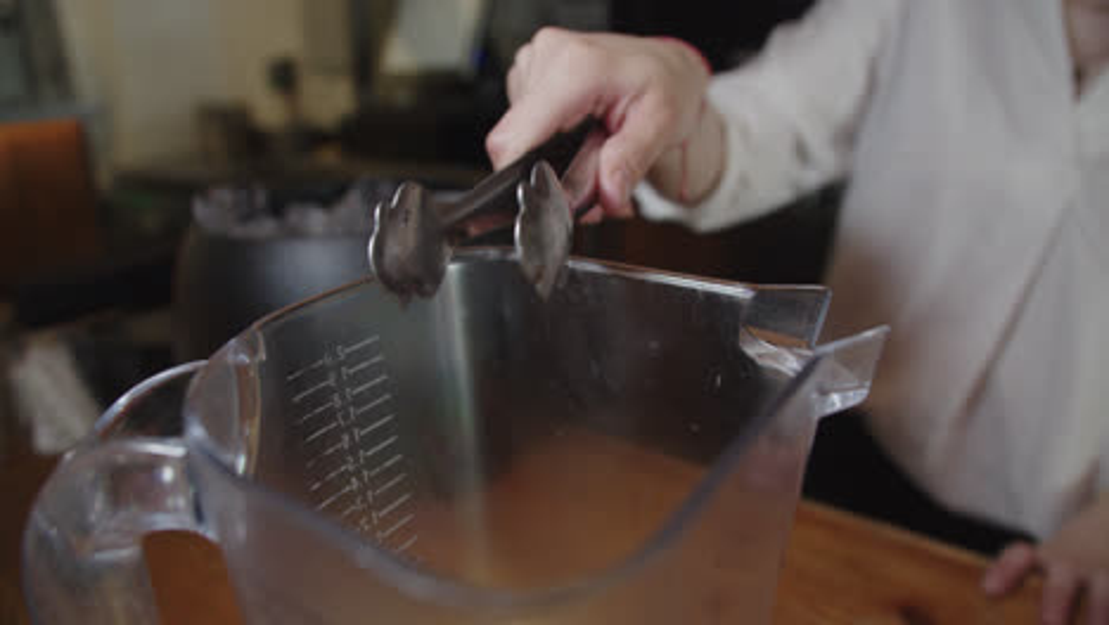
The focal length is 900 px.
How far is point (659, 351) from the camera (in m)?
0.459
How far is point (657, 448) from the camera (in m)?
0.469
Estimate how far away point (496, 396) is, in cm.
49.7
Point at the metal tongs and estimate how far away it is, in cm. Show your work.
Pixel: (453, 221)
Endpoints: (370, 261), (595, 124)
Span in pixels = √((595 − 370)² + (261 − 124)²) = 263 px
Real span ≈ 11.5 cm
Depth = focal length × real span / span in pixels = 900 × 11.5 / 263 = 39.4 cm
